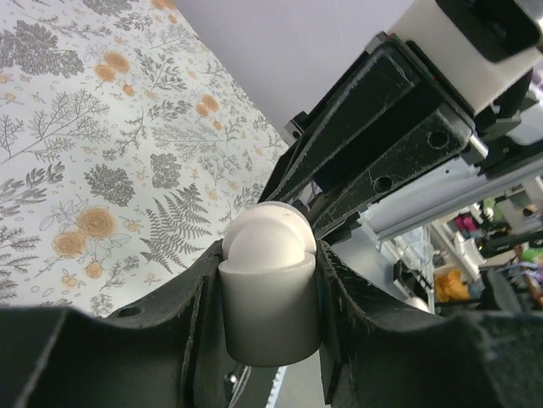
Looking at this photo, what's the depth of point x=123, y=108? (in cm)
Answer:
49.5 centimeters
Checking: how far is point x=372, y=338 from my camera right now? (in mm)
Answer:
68 millimeters
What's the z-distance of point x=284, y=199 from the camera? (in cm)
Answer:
17.5 centimeters
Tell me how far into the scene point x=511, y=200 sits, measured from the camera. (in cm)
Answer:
90.8 centimeters
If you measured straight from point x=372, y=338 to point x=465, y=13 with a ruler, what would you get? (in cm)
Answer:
14.2 centimeters
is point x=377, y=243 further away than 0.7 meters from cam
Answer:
Yes
